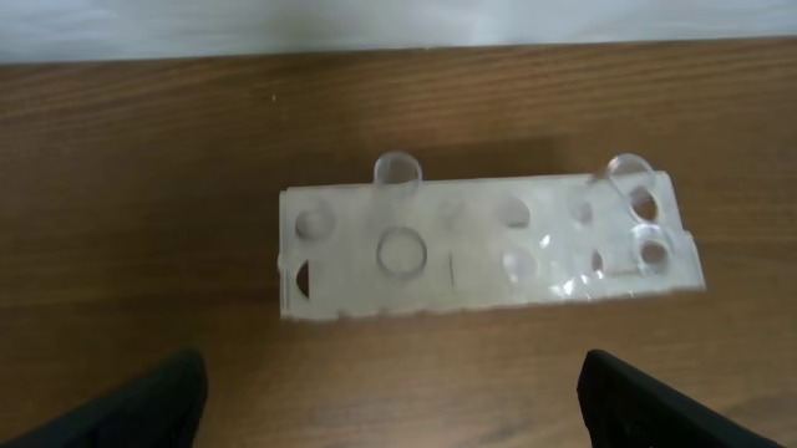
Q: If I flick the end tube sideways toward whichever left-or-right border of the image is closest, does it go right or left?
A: right
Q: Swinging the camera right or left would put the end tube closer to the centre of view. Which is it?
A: right
